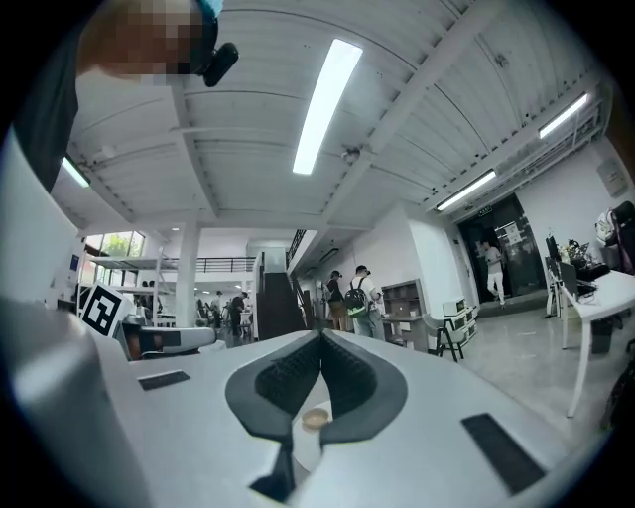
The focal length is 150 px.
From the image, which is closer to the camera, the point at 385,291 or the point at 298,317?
the point at 385,291

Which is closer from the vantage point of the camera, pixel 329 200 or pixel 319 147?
pixel 319 147

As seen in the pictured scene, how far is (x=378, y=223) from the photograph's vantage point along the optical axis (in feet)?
11.115

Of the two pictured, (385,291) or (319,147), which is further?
(385,291)

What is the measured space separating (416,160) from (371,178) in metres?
0.775

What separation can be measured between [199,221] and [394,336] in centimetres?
450.5

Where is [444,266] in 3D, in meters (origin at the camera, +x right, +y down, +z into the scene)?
(2.606, 0.221, 2.633)

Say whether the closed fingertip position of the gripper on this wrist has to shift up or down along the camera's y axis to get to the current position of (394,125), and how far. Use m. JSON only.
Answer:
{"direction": "up", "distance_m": 1.451}

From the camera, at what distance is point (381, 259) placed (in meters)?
3.296

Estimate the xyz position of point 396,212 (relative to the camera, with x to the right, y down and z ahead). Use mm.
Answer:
(1590, -901, 2873)

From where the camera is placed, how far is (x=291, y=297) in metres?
5.378

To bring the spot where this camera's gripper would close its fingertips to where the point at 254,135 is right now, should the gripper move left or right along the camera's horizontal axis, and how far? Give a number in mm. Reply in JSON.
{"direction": "left", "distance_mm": 748}

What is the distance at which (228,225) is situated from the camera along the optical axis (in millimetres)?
2623

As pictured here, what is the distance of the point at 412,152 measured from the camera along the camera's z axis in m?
1.731

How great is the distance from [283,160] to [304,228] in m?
1.529

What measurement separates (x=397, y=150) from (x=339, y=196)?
44.91 inches

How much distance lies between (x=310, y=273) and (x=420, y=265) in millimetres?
3861

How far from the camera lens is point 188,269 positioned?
2.014 m

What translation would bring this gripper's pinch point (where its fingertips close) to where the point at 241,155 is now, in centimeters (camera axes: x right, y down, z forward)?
(-100.0, -134.5, 147.6)

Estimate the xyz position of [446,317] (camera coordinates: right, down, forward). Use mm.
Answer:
(2312, 1115, 2143)

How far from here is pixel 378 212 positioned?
3282mm

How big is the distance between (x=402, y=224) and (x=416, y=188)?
0.783m

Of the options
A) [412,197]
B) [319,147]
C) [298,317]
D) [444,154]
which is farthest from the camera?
[298,317]

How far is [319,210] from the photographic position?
3.011m

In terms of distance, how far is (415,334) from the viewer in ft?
6.638

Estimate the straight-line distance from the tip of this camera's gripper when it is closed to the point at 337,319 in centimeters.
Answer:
381.0

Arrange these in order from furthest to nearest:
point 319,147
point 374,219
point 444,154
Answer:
1. point 374,219
2. point 444,154
3. point 319,147
